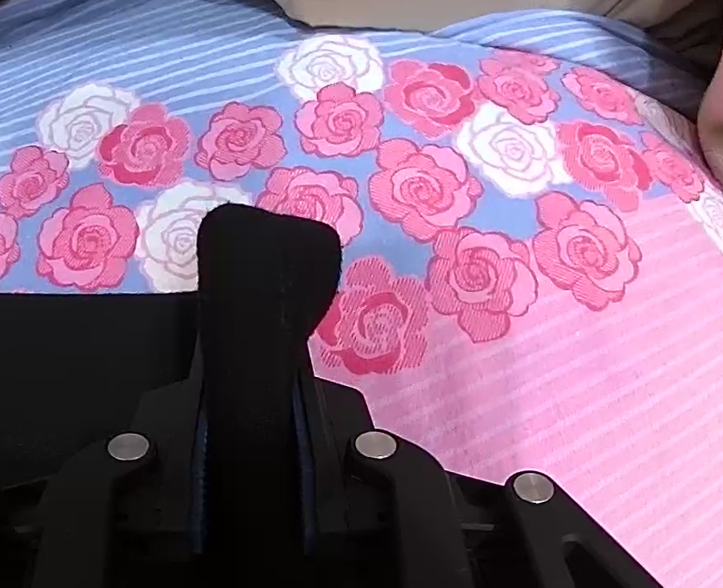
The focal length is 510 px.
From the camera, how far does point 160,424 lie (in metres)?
0.08

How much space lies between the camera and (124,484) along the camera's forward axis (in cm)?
6.6

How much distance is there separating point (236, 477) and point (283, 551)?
17 millimetres

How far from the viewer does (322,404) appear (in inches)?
3.58

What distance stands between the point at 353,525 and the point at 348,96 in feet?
0.43

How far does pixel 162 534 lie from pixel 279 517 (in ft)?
0.10

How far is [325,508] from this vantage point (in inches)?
2.77

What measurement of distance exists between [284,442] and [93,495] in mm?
37

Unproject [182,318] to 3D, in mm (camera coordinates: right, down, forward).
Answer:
(-44, 7, 123)

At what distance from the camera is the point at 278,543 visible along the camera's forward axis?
0.285 ft

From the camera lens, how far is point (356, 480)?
0.08 m

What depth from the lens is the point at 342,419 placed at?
8.8 centimetres

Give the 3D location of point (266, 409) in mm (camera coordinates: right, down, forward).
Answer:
(-17, 22, 93)

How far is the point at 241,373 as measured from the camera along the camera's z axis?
0.09 m

